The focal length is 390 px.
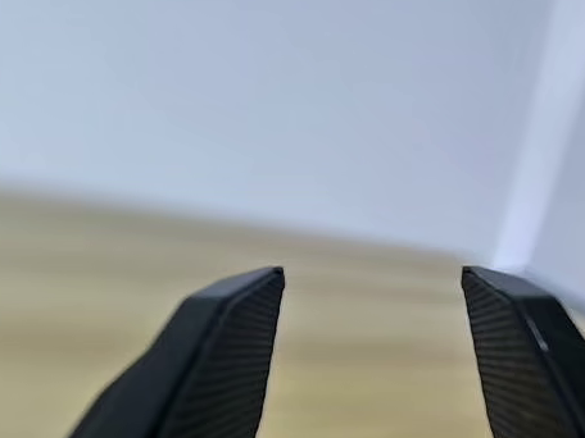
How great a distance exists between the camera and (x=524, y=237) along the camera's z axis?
70.4cm

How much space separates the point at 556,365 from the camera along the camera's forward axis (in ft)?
0.182

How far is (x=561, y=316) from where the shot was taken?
62mm

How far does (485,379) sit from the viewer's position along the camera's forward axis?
7.8cm

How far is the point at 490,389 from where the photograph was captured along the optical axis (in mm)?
74

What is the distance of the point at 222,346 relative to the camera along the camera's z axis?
6.7 centimetres

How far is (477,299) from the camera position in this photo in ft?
0.273

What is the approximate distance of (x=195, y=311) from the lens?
2.77 inches
